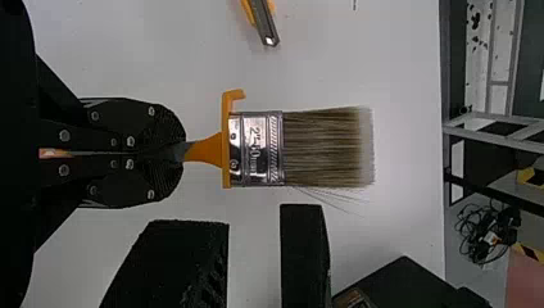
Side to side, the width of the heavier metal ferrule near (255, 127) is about 3.3 cm.
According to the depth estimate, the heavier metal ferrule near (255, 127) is 18.1 cm from the camera.
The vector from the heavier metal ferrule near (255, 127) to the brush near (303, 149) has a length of 3.4 cm.
